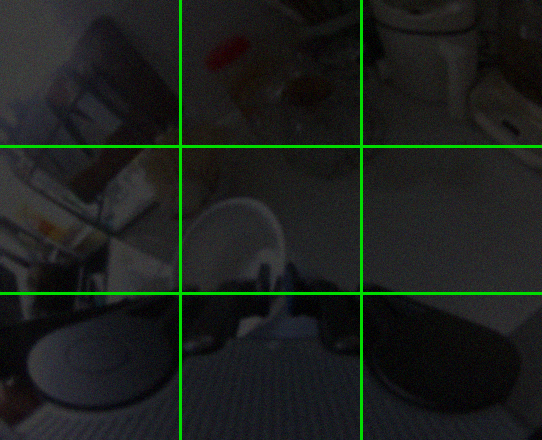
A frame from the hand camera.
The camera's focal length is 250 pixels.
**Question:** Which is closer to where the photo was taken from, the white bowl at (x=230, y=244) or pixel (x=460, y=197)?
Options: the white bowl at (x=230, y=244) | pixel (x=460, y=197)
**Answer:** the white bowl at (x=230, y=244)

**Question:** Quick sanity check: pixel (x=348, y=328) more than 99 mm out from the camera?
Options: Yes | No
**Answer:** No

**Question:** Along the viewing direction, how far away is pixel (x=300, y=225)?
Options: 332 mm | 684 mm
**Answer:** 332 mm

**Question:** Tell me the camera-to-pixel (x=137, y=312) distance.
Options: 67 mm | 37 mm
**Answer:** 67 mm

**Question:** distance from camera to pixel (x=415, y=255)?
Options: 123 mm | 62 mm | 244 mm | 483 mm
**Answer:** 244 mm

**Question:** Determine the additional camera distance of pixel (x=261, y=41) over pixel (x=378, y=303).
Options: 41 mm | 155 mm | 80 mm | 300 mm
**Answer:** 300 mm

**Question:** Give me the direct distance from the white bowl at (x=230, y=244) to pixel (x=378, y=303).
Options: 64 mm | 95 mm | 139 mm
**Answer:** 139 mm

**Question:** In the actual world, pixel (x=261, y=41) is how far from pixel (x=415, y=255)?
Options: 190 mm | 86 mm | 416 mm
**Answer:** 416 mm

